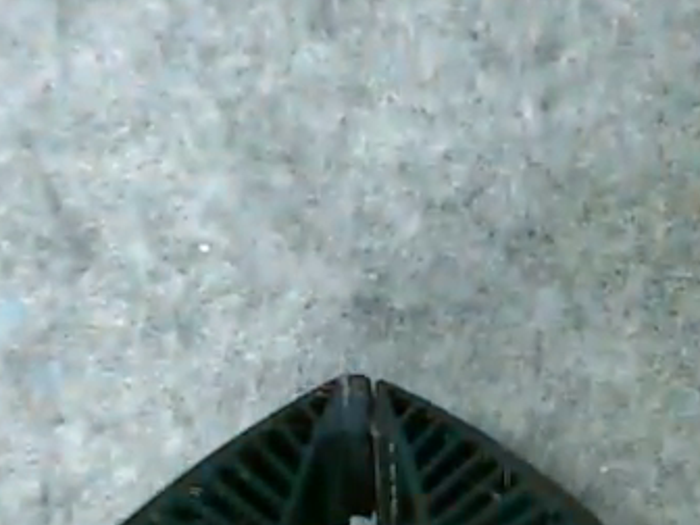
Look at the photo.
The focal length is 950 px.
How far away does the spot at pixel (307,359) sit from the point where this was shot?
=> I'd say 13.4 cm.
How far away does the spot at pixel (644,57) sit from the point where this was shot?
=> I'd say 13.1 cm.
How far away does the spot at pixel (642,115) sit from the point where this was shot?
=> I'd say 13.0 cm.
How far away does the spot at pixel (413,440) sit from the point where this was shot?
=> I'd say 11.6 cm.
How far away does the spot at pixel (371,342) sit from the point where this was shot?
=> I'd say 13.3 cm.
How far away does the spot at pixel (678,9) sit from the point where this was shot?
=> I'd say 13.0 cm.
